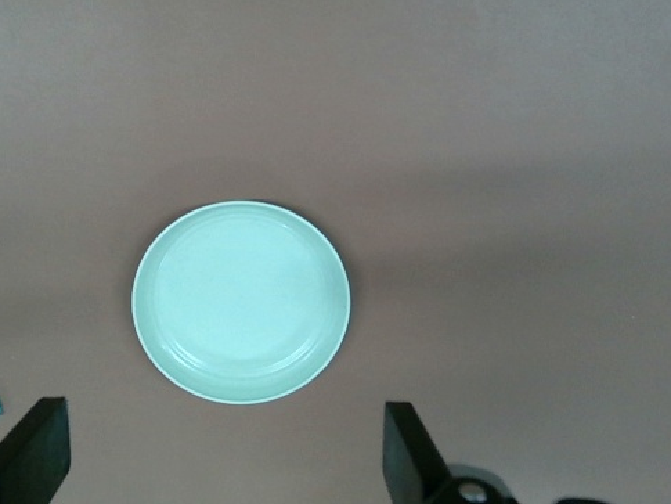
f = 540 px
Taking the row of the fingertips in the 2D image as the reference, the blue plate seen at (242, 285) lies above it.
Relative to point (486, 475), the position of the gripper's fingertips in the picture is higher.
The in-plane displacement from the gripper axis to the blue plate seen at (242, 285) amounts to 8 mm to the left and 44 mm down.
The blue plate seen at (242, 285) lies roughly 344 mm from the fingertips.
